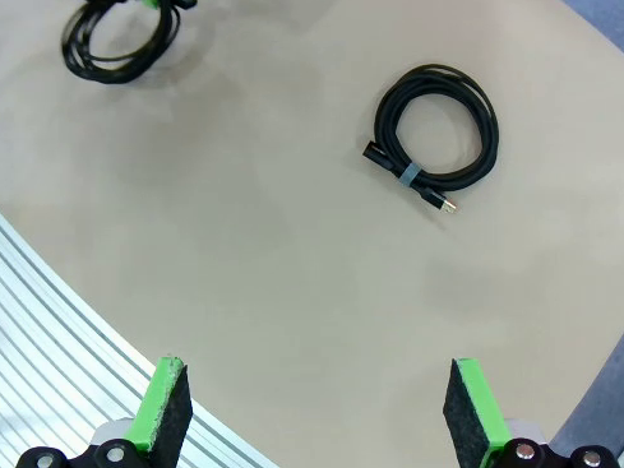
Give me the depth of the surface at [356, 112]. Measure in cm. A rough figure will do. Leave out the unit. 44
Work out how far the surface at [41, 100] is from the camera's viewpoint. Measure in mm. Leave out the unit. 462
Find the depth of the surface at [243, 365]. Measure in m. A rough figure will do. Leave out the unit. 0.42
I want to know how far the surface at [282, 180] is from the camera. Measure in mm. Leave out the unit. 437
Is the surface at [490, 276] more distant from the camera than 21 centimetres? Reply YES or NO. YES
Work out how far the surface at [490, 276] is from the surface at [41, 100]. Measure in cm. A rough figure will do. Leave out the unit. 52
